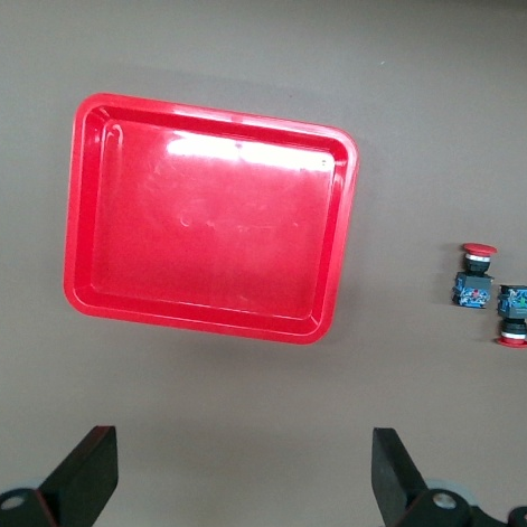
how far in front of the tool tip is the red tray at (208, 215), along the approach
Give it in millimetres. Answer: 388
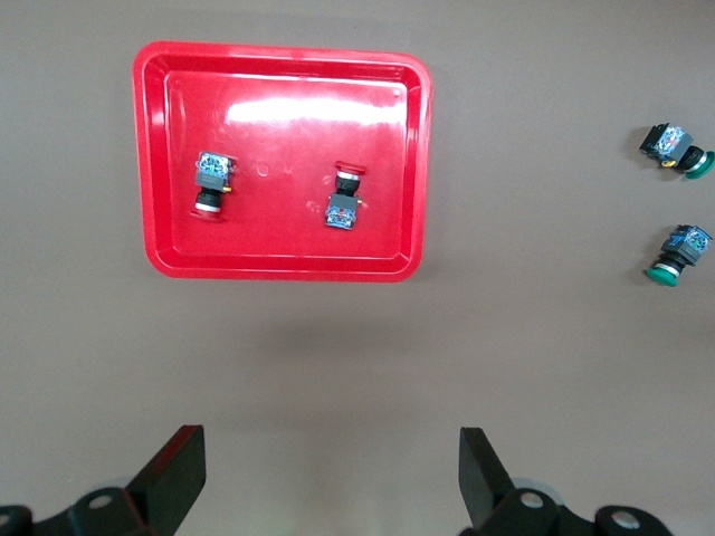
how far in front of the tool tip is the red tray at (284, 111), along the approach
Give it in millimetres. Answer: 369
